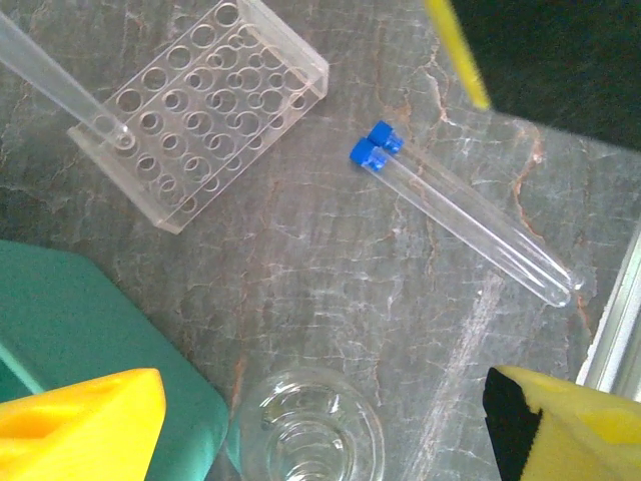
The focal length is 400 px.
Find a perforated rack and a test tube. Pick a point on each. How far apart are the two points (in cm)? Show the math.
Perforated rack: at (236, 80), depth ≈ 25.3 cm
Test tube: at (408, 172), depth ≈ 25.2 cm
Difference in the image plane ≈ 12.5 cm
Depth difference = 25.3 − 25.2 = 0.1 cm
Total distance = √(difference in the image plane² + depth difference²) = √(12.5² + 0.1²) = 12.5 cm
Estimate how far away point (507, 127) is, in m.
0.26
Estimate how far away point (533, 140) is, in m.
0.26
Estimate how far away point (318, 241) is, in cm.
24.7
